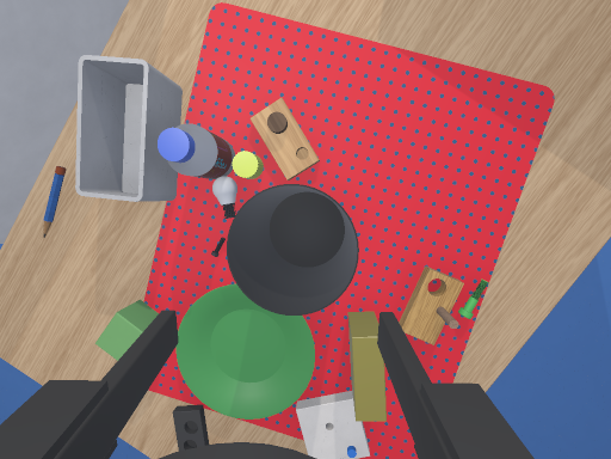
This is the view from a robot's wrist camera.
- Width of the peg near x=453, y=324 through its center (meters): 0.010
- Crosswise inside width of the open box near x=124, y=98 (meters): 0.064
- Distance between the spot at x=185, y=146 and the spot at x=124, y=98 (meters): 0.173
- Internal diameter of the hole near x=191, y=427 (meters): 0.019
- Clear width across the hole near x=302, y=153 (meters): 0.014
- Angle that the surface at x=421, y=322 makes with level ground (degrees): 0
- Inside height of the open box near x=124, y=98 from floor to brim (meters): 0.069
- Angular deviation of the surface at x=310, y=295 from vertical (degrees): 0
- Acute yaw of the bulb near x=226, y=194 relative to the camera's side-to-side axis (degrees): 80
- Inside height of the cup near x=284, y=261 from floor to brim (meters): 0.152
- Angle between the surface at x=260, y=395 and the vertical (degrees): 63
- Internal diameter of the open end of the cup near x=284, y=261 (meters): 0.097
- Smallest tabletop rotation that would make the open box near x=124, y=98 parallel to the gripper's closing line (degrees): 85
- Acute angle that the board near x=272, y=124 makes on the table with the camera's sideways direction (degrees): 59
